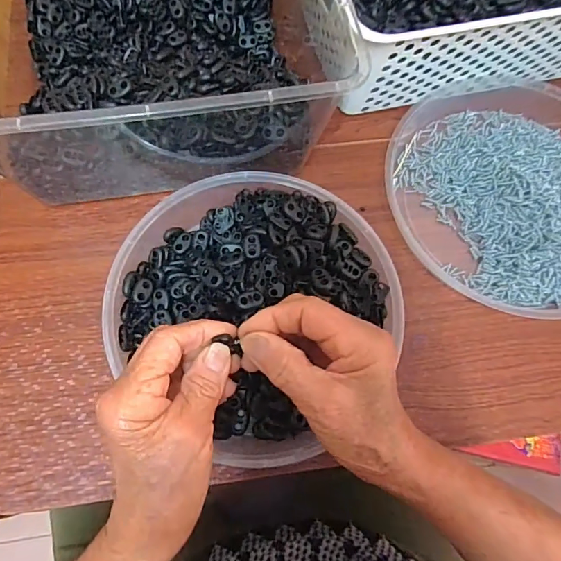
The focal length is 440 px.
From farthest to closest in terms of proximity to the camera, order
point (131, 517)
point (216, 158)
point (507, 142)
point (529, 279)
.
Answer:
point (507, 142), point (529, 279), point (216, 158), point (131, 517)

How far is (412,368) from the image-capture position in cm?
38.0

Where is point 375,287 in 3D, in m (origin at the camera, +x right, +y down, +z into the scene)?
(0.074, 0.004, 0.355)

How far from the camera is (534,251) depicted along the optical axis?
0.392 metres

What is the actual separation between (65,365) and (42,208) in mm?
145

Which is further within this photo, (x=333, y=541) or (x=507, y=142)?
(x=507, y=142)

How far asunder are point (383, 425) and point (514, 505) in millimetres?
109

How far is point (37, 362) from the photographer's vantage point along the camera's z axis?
348 millimetres

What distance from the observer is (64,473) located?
13.02 inches

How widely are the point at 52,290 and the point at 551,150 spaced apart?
473mm

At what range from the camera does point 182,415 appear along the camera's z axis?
0.222 meters

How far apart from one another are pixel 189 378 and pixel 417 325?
226 millimetres

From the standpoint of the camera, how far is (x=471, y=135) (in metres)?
0.438

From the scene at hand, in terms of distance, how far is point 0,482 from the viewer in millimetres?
320

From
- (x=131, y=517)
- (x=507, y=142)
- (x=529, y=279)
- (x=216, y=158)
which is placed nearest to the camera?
(x=131, y=517)

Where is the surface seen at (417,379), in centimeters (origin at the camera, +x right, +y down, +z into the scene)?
(11.2, 8.1, 37.7)

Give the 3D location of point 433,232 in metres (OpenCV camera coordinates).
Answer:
(0.138, -0.046, 0.412)

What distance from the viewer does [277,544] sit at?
1.166ft

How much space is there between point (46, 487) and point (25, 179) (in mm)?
242

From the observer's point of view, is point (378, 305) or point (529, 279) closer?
point (378, 305)

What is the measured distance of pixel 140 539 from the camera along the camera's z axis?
211 millimetres

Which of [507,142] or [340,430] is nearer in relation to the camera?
[340,430]

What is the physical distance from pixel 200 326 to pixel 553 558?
0.789 feet
